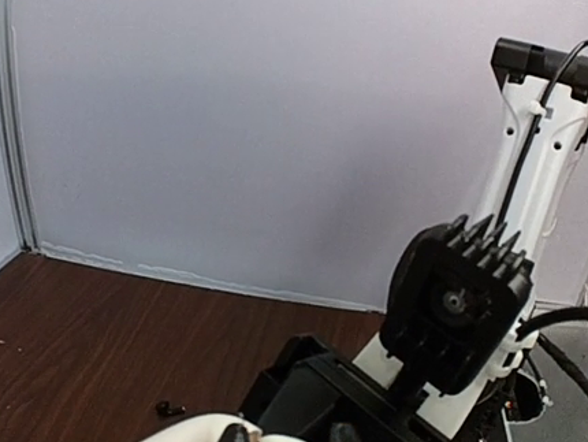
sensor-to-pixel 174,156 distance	679mm
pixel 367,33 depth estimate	560mm
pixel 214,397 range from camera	504mm
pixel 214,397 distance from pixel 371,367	376mm
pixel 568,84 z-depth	261mm
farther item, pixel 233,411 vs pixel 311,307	pixel 311,307
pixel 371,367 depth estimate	179mm
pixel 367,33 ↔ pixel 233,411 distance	491mm
